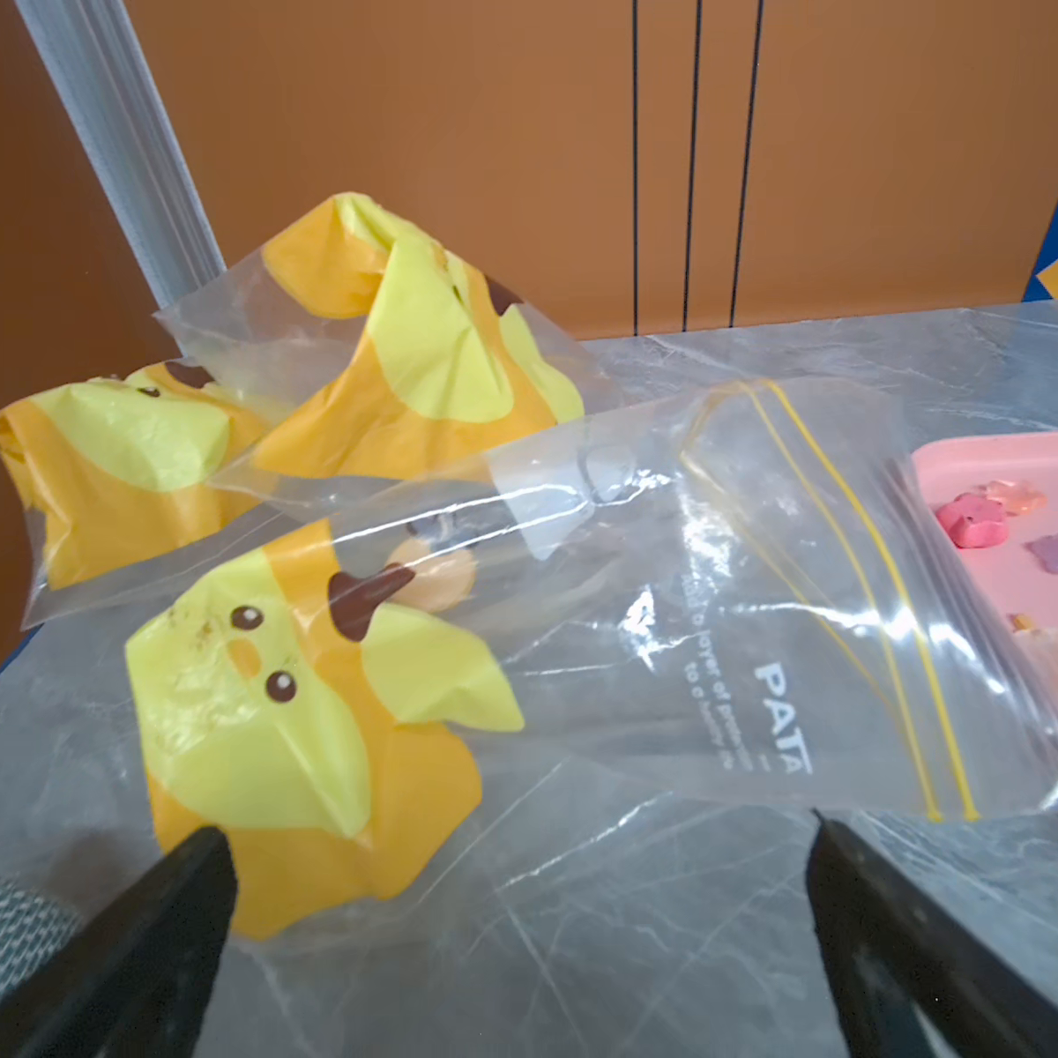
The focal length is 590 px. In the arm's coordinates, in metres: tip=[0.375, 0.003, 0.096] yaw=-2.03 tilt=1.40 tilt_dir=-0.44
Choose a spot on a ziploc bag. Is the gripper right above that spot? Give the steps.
Ziploc bag: at (673, 592)
Going straight down, the gripper lands at: (555, 1027)
Error right in the image: about 0.032 m
Error up in the image: about 0.045 m
Image right, in the arm's axes = (cos(yaw), sin(yaw)) = (cos(-2.03), sin(-2.03)) = (-0.443, -0.896)
Image up, in the arm's axes = (-sin(yaw), cos(yaw)) = (0.896, -0.443)
Move = error right * image right + error up * image up = 0.032 * (-0.443, -0.896) + 0.045 * (0.896, -0.443) = (0.026, -0.049) m
Goal = tip + move = (0.375, 0.003) + (0.026, -0.049) = (0.401, -0.046) m
Distance to move = sqrt(0.026^2 + (-0.049)^2) = 0.055 m
Lined up (within 0.02 m)? 0.055 >= 0.02, so no
